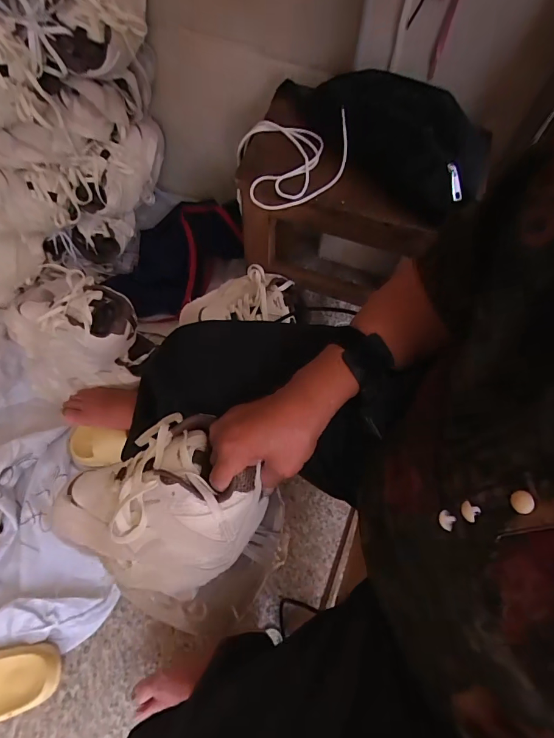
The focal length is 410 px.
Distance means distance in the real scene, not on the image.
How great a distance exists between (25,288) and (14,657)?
663mm

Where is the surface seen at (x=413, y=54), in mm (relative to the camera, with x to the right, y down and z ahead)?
(184, -426, 551)

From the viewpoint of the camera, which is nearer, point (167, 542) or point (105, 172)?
point (167, 542)

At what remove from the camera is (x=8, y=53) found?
1.888 ft

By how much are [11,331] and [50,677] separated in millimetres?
565

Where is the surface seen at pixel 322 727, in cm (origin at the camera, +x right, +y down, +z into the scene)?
(3.6, 28.5, 32.3)

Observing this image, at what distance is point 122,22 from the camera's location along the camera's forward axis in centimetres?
63.1

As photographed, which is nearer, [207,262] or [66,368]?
[66,368]

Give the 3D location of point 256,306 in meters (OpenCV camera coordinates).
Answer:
(-0.033, -0.102, 0.667)

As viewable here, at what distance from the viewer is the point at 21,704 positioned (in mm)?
627

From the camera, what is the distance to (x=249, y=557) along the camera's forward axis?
44.6cm

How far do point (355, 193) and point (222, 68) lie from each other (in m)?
0.430

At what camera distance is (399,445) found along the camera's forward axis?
0.331 m

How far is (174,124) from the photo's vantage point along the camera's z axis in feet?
3.029

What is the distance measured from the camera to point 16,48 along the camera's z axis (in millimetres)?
576

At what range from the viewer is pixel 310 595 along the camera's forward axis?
28.21 inches

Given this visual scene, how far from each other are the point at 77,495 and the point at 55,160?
2.034 ft

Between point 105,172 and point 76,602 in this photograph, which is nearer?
point 76,602

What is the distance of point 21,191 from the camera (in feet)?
2.220

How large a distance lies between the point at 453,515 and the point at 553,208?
167 millimetres

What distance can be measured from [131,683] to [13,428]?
50.1cm

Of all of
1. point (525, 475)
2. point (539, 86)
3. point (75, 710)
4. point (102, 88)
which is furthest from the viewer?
point (102, 88)

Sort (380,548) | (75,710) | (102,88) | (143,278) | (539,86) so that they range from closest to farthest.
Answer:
(380,548) < (539,86) < (75,710) < (102,88) < (143,278)
